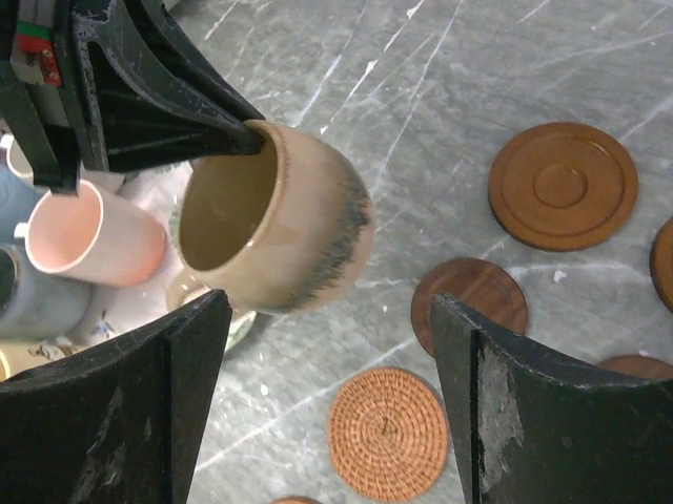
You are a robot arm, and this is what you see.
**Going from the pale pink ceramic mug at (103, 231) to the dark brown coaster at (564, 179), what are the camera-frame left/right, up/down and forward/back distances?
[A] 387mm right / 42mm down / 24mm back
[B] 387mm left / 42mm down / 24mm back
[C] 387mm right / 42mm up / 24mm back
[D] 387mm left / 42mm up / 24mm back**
[C]

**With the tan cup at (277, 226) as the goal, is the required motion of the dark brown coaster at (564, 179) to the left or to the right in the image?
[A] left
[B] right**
[A]

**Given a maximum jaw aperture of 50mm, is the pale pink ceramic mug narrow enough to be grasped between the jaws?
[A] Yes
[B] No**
[B]

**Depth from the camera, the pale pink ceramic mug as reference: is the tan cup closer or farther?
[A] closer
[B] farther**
[A]

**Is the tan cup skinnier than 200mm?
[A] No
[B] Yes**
[B]

